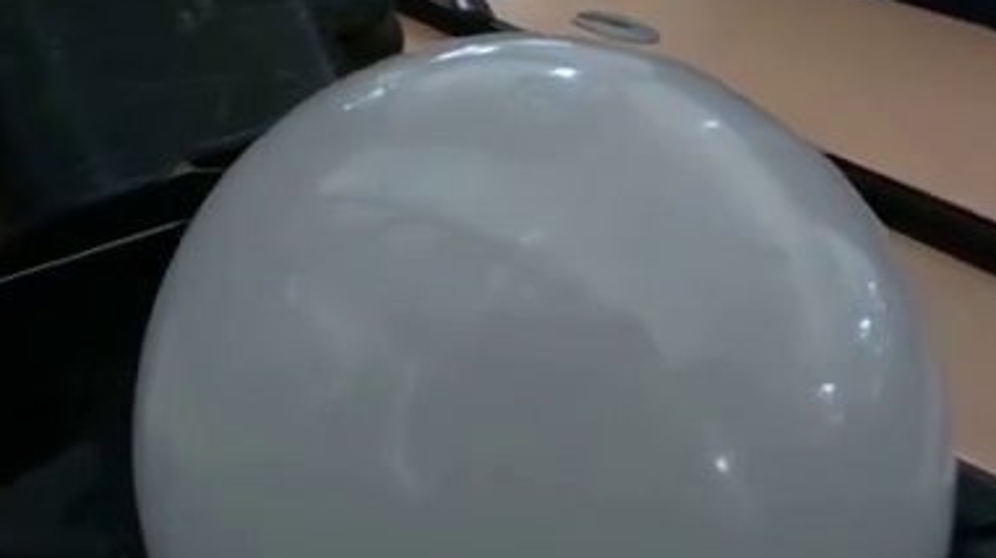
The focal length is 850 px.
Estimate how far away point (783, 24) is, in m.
0.839
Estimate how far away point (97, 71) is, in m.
0.088
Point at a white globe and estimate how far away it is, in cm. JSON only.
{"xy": [541, 444], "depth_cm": 5.7}
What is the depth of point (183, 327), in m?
0.067
